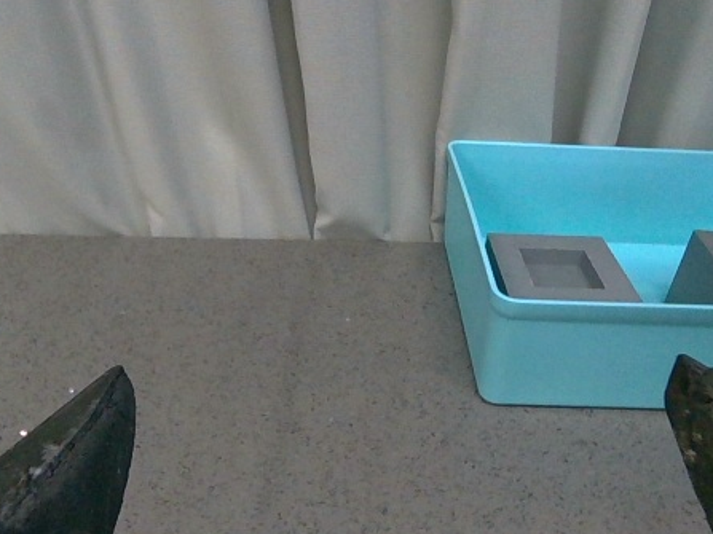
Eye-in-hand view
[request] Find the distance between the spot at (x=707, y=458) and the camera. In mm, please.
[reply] 91 mm
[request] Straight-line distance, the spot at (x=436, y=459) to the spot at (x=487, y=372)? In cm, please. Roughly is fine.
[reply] 7 cm
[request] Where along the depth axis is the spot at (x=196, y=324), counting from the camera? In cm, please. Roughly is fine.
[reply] 52 cm
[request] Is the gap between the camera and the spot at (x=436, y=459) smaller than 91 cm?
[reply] Yes
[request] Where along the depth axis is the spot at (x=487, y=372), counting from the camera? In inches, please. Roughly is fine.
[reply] 17 in
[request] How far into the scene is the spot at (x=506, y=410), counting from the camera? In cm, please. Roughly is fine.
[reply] 46 cm
